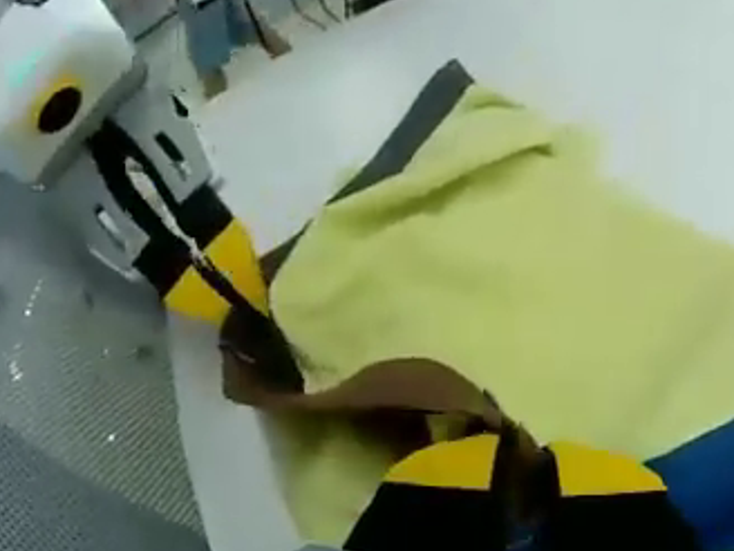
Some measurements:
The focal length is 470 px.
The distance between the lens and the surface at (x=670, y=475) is 12 cm.
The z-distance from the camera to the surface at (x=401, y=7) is 51 cm.
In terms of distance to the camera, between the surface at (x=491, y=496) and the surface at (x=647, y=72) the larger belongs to the surface at (x=647, y=72).
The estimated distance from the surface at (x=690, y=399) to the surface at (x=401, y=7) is 54 cm.
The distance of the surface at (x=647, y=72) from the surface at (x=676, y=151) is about 9 cm.
